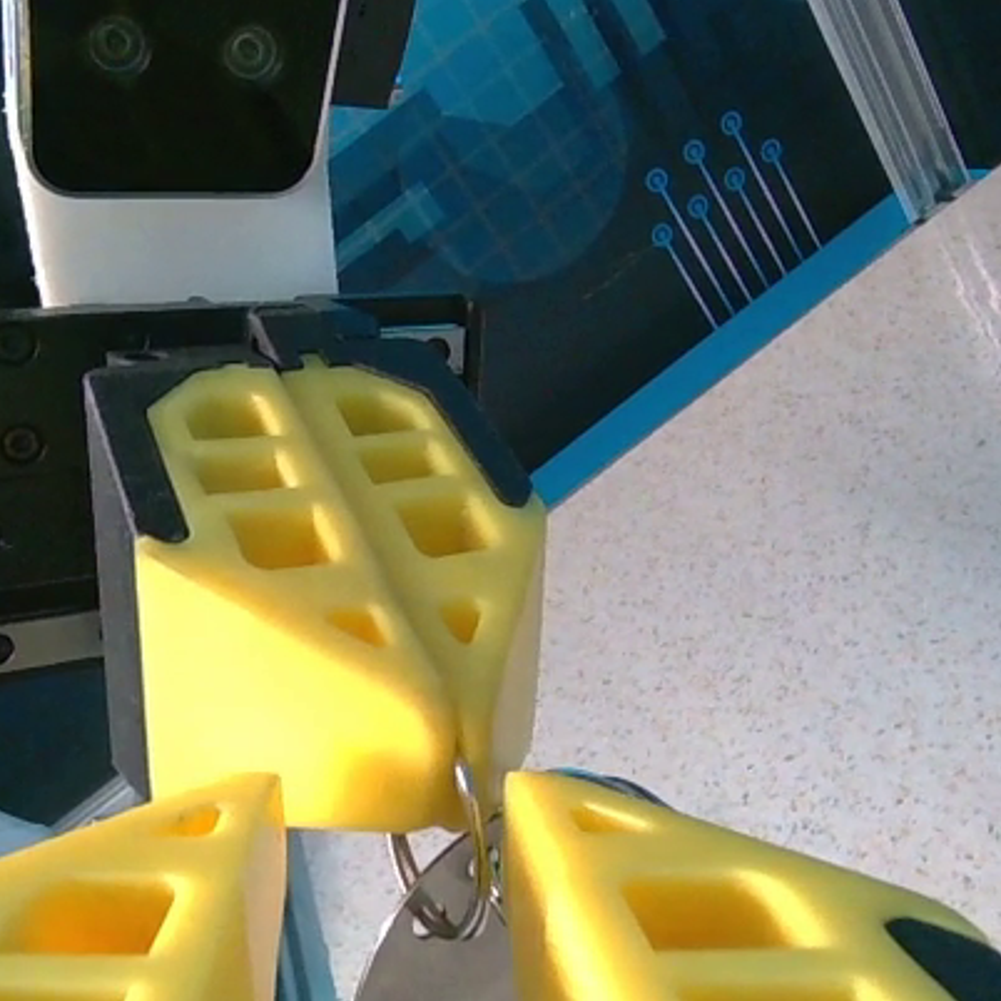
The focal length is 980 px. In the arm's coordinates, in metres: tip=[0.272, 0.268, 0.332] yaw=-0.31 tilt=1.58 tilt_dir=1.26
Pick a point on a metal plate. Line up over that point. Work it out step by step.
Metal plate: at (427, 994)
Spot straight below the gripper: (391, 820)
Error right in the image ≈ -0.010 m (measured in the arm's xy plane; from this camera angle, the point appears right of the landing spot)
Error up in the image ≈ -0.001 m
Image right, in the arm's axes = (cos(yaw), sin(yaw)) = (cos(-0.31), sin(-0.31)) = (0.952, -0.305)
Image up, in the arm's axes = (-sin(yaw), cos(yaw)) = (0.305, 0.952)
Move = error right × image right + error up × image up = -0.010 × (0.952, -0.305) + (-0.001) × (0.305, 0.952) = (-0.010, 0.002) m
Target = tip + move = (0.272, 0.268) + (-0.010, 0.002) = (0.262, 0.270) m
Distance to move = √((-0.010)² + 0.002²) = 0.010 m
Lined up before the move (within 0.02 m)? 0.010 < 0.02, so yes
